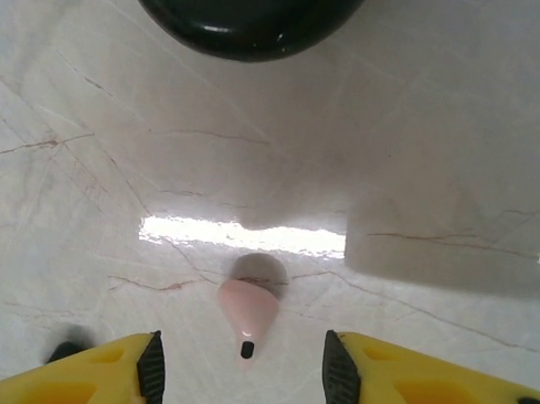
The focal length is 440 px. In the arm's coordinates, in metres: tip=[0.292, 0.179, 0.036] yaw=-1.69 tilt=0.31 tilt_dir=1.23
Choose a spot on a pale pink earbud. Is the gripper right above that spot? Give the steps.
Pale pink earbud: pixel (249, 306)
Spot straight below the gripper: (271, 286)
Offset right in the image ≈ -0.005 m
Offset up in the image ≈ -0.005 m
Image right, in the arm's axes = (cos(yaw), sin(yaw)) = (cos(-1.69), sin(-1.69)) = (-0.119, -0.993)
Image up, in the arm's axes = (-sin(yaw), cos(yaw)) = (0.993, -0.119)
Move = offset right * image right + offset up * image up = -0.005 * (-0.119, -0.993) + (-0.005) * (0.993, -0.119) = (-0.004, 0.006) m
Target = tip + move = (0.292, 0.179) + (-0.004, 0.006) = (0.288, 0.185) m
Length of the move = sqrt((-0.004)^2 + 0.006^2) = 0.007 m
Lined up (within 0.02 m)? 0.007 < 0.02, so yes
